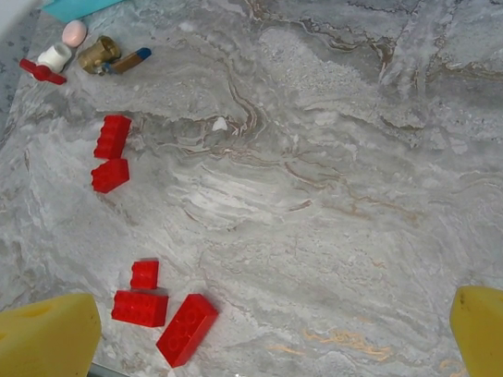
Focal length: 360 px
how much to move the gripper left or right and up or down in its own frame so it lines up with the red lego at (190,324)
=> Left: 7.9 cm, then down: 21.5 cm
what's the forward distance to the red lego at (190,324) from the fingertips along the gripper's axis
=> 18.5 cm
